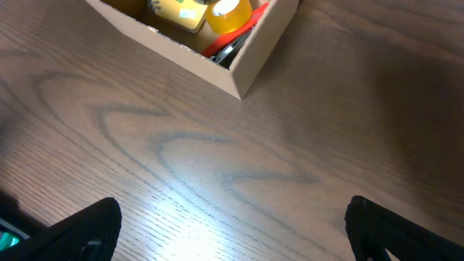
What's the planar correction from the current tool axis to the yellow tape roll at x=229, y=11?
0.2cm left, 8.2cm up.
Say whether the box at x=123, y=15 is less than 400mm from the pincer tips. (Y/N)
Y
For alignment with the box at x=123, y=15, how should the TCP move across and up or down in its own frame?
9.9cm left, 7.7cm up.
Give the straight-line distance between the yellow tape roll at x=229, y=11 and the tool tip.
Approximately 23.0cm.
